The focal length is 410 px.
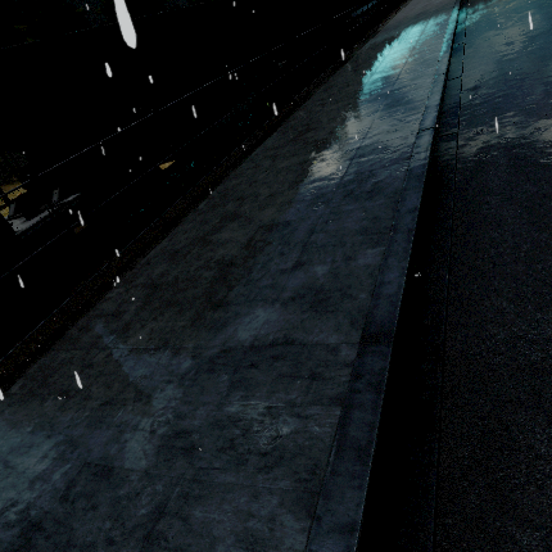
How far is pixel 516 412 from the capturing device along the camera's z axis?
311cm

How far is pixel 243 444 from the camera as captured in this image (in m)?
3.54

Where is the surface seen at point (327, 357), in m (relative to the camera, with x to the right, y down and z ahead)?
(0.51, 0.79, 4.00)

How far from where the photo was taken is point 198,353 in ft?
16.0

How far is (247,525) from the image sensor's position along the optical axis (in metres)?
2.95

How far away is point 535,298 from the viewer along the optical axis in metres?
3.93

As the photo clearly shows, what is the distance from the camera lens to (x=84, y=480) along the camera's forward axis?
392 cm

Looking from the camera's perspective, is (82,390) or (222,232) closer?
(82,390)

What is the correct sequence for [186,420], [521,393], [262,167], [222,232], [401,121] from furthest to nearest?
1. [262,167]
2. [401,121]
3. [222,232]
4. [186,420]
5. [521,393]

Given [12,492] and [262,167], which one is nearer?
[12,492]

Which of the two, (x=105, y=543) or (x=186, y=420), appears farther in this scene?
(x=186, y=420)

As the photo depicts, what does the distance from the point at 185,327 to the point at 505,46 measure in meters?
13.6

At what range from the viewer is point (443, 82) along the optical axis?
1070 cm

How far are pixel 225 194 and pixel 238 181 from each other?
27.8 inches

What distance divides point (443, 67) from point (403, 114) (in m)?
3.95

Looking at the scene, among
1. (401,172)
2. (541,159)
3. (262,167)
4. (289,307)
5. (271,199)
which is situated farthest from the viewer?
(262,167)

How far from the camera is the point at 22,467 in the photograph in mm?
4422

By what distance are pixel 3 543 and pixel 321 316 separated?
139 inches

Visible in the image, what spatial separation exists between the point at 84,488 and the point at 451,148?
756cm

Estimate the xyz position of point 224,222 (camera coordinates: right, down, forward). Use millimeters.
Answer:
(-1029, -1076, 8229)

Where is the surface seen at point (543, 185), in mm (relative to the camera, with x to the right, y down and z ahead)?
(3659, -1242, 5470)

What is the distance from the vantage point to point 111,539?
3.29 meters

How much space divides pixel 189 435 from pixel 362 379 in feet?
5.54
